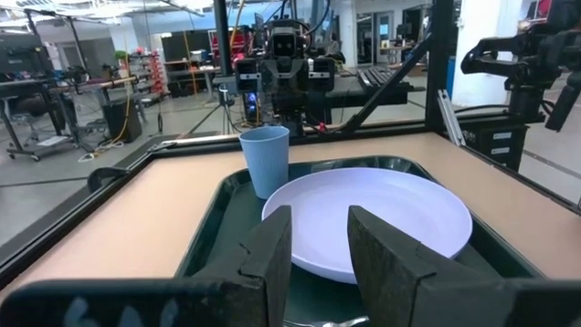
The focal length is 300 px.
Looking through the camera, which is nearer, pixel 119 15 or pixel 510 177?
pixel 510 177

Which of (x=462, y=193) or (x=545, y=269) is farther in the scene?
(x=462, y=193)

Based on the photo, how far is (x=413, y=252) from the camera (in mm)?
69

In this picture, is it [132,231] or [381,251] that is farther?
[132,231]

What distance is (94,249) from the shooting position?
0.435 m

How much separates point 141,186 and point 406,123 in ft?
2.448

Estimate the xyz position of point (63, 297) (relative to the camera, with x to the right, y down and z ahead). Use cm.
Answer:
(-2.8, 1.6, 3.6)

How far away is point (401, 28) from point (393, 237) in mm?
5513

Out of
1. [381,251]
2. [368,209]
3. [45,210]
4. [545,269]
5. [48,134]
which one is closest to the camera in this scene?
[381,251]

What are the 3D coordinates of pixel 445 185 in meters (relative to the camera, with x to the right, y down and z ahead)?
(0.283, 0.041, 0.535)

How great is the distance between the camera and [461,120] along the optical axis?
862mm

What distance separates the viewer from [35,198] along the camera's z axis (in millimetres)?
2840

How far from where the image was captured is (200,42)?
5.386m

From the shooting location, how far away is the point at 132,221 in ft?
1.658

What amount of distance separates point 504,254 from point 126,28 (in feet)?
19.829

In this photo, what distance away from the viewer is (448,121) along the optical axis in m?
0.809

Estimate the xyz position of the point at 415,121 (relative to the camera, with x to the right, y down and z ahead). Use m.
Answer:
(0.381, -0.129, 0.897)

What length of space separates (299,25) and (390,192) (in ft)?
1.110

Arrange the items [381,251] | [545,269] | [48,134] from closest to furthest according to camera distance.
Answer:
[381,251], [545,269], [48,134]

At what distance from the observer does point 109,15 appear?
190.24 inches

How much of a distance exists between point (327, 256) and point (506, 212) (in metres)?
0.289

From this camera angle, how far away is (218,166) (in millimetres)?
730

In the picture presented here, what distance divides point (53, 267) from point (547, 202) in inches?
28.63
